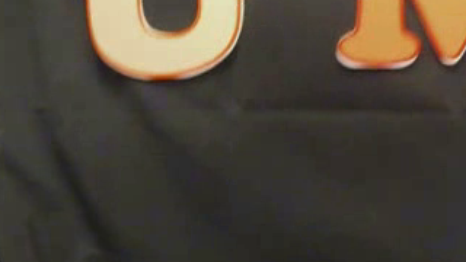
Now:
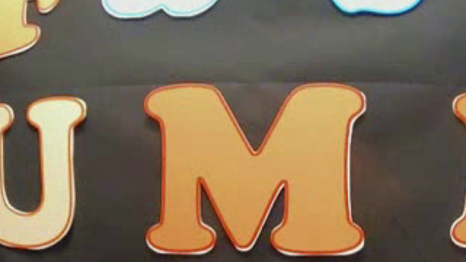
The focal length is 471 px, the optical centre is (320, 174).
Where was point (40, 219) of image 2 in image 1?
[194, 38]
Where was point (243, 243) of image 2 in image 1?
[450, 55]
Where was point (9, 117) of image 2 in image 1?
out of view
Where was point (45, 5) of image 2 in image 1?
out of view
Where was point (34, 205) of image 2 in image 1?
[186, 24]
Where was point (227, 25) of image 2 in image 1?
out of view
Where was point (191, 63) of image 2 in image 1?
out of view
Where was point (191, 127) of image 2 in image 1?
out of view
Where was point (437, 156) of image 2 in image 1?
out of view
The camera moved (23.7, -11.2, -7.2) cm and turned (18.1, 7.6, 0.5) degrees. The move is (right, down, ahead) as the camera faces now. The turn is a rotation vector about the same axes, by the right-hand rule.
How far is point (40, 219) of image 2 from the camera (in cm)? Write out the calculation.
In image 1: (194, 38)
Lens distortion: too large to triangulate
Estimated depth ~ 77.7 cm
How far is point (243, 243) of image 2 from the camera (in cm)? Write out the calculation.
In image 1: (450, 55)
Lens distortion: too large to triangulate
Estimated depth ~ 79.3 cm
